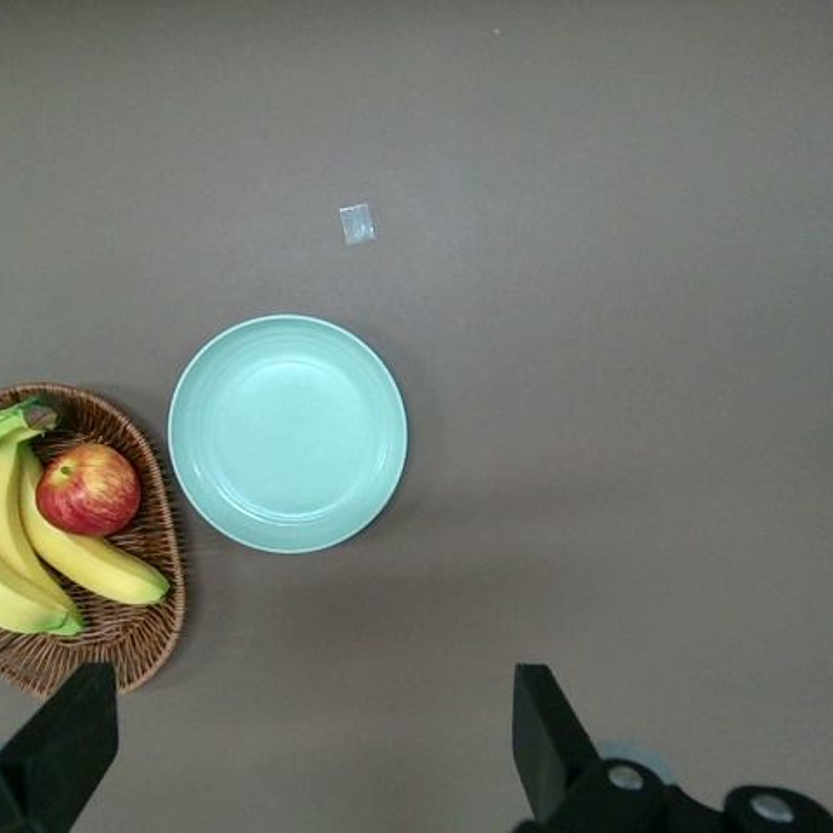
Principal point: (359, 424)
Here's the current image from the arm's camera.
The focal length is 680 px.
Where is the red-yellow apple located with respect to the camera? Answer as x, y, z in cm, with axes x forward, y left, z up.

[51.8, 20.8, -5.1]

